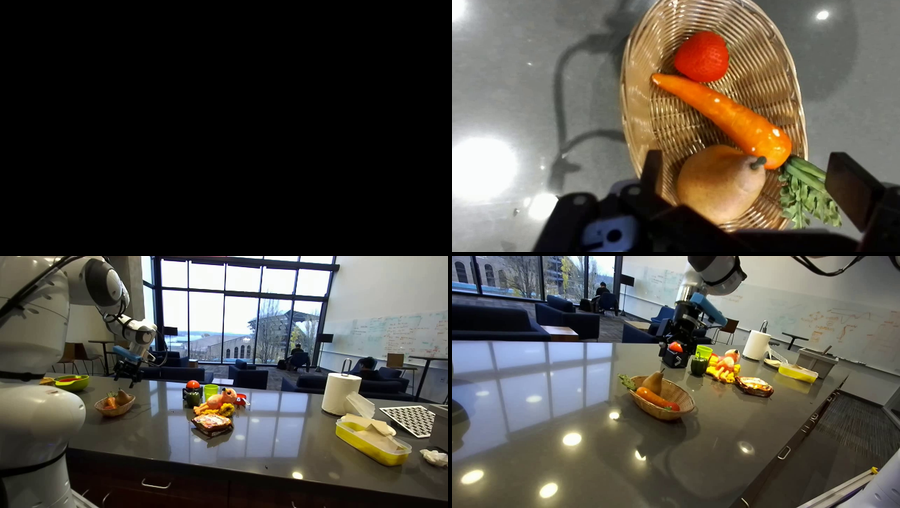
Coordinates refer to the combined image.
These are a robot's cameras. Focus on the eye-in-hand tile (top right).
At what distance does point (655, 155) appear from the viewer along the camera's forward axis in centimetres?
14.7

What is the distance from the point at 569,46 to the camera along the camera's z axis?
26.7 cm

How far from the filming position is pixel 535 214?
0.263 m

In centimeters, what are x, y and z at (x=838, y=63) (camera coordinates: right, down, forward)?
(19.3, -7.4, 35.8)

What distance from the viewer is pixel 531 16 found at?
0.257 m

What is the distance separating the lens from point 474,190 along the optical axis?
249 mm

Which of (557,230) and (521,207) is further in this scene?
(521,207)

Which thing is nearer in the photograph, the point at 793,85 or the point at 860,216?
the point at 860,216

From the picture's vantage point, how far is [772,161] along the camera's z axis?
0.264 meters

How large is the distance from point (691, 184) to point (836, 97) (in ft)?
0.740

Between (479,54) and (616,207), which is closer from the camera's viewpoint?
(616,207)

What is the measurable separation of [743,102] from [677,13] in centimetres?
11.2

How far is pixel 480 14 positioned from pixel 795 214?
30.3 cm

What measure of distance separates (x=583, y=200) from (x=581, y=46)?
0.195 m

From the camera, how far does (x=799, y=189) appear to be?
10.35 inches

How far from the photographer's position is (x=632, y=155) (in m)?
0.228

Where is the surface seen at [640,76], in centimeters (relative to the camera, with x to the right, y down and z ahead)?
(-2.9, -4.1, 25.7)
